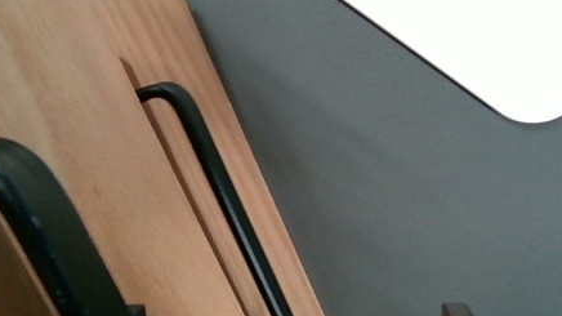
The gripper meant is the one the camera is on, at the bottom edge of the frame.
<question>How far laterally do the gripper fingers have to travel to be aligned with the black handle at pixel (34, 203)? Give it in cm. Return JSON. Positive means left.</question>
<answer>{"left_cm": 4.9}</answer>
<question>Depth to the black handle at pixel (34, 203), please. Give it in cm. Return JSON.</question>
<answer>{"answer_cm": 10.1}</answer>
